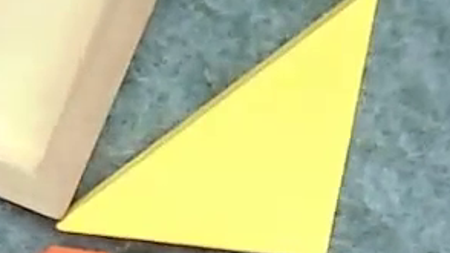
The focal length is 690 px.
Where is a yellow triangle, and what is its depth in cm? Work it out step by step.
Pixel: (245, 180)
Opposite edges: (213, 101), (326, 251)
Apparent size = √((326 − 213)² + (251 − 101)²) = 188 px
Real size ≈ 4.7 cm
Distance = focal length × real size / apparent size = 690 × 4.7 / 188 = 17.2 cm
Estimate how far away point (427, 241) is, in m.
0.18
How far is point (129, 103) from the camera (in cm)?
16.7
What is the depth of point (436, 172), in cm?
17.2
